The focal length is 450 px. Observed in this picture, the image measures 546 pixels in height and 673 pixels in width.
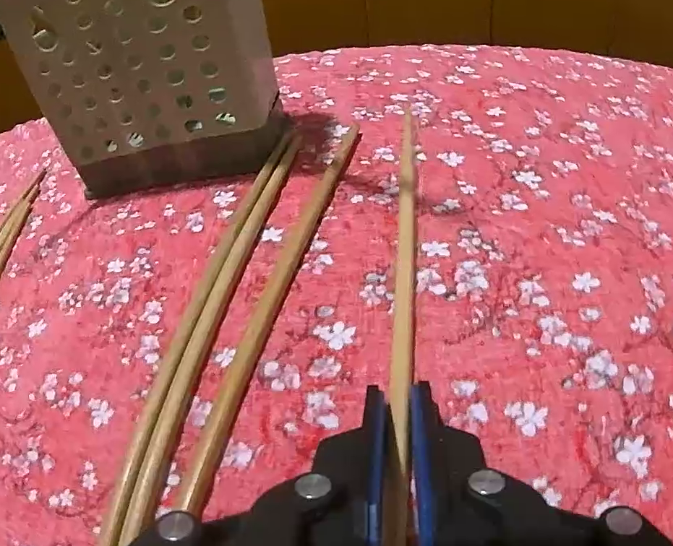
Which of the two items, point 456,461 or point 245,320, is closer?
point 456,461

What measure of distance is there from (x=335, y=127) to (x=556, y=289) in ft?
0.49

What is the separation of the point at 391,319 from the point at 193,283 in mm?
81

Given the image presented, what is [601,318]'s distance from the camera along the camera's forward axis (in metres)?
0.13

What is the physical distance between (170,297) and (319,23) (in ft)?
4.10

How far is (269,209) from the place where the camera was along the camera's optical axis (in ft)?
0.65

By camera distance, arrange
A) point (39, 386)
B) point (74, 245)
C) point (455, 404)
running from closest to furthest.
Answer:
point (455, 404) → point (39, 386) → point (74, 245)

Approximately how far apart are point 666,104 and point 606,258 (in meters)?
0.19

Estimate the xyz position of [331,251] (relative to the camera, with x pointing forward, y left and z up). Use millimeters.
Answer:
(173, 2, 8)

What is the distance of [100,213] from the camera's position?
225 mm

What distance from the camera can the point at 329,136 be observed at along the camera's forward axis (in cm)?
23.2

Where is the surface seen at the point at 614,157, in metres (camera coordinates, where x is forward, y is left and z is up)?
(0.193, -0.142, 0.063)

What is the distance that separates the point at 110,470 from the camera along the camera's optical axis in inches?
4.92

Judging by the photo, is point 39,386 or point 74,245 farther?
point 74,245

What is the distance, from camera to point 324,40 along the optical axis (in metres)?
1.21

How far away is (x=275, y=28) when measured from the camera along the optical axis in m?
1.18

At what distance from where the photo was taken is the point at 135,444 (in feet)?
0.41

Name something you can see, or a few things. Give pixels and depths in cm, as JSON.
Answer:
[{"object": "holder", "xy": [138, 57], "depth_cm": 17.3}, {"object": "single chopstick", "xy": [404, 255], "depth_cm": 16.4}]
